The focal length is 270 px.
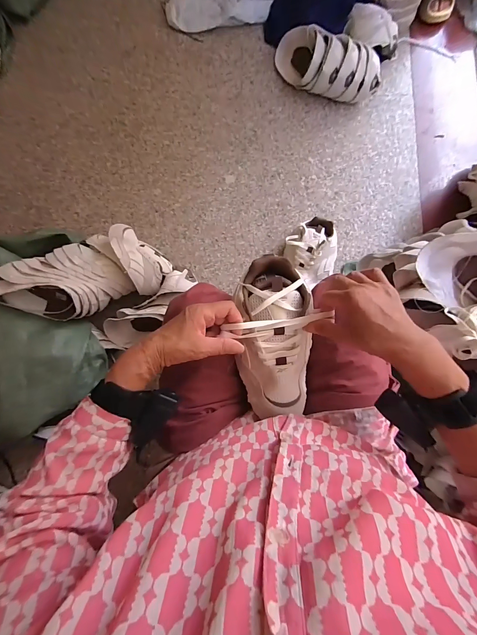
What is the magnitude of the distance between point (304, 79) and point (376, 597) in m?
1.223

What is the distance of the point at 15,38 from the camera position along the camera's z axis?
1038 millimetres

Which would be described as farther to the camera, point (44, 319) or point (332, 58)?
point (332, 58)

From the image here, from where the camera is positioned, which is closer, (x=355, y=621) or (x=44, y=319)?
(x=355, y=621)

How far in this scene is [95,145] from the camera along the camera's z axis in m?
0.950

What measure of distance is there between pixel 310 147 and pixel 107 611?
113.9 centimetres

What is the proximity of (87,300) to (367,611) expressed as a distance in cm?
75.7

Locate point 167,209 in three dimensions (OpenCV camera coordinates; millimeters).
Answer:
(-242, -367, 917)

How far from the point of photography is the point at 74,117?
0.978m

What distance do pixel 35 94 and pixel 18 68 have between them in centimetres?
14.9

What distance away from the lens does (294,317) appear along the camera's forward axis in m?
0.381

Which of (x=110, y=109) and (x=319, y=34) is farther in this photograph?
(x=110, y=109)

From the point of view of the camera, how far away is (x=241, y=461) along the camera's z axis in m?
0.278

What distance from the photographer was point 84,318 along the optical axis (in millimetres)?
775

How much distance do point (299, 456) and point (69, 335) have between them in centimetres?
68.3

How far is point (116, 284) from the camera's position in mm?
772

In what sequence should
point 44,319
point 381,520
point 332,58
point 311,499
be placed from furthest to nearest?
point 332,58 > point 44,319 > point 311,499 > point 381,520

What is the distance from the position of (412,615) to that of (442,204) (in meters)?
1.136

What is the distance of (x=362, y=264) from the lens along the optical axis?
83.7cm

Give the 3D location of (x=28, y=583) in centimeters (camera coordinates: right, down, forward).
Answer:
(-15.8, 20.1, 20.6)

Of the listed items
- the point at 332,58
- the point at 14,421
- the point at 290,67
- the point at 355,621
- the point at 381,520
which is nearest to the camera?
the point at 355,621

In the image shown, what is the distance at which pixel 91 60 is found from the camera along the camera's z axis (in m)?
1.003

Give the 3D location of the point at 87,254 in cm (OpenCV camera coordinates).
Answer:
(-41.0, -17.2, 73.5)
